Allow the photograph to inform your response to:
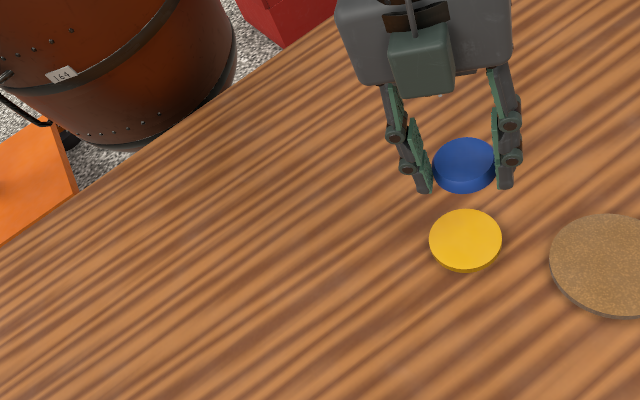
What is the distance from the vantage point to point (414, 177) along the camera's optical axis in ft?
1.33

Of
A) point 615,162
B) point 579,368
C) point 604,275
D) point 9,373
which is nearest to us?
point 579,368

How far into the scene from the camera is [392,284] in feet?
1.56

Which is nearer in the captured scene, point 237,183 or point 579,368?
point 579,368

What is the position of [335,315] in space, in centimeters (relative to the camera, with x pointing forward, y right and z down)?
(47.6, 1.6, 11.7)

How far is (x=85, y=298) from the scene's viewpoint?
0.60 meters

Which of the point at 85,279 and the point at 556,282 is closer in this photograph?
the point at 556,282

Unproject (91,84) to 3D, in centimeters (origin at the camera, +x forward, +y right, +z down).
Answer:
(72.5, -35.1, -17.8)

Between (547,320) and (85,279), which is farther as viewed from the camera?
(85,279)

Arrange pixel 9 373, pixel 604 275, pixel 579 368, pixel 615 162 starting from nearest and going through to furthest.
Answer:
pixel 579 368 → pixel 604 275 → pixel 615 162 → pixel 9 373

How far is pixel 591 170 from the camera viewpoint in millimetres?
478

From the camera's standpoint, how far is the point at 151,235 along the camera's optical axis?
62.8 centimetres

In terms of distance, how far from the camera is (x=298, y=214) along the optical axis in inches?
22.35

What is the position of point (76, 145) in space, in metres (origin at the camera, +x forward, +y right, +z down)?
(2.422, -1.251, -0.280)

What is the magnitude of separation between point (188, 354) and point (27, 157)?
6.798 ft

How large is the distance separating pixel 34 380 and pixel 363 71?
0.53 m

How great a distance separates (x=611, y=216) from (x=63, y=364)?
0.61 m

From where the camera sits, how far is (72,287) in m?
0.62

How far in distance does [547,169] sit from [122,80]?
0.62 m

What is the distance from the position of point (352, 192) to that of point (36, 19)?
48.1cm

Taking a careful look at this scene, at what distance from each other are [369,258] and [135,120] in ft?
1.71

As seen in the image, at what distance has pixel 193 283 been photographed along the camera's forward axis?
55.8 centimetres

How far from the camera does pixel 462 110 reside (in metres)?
0.58
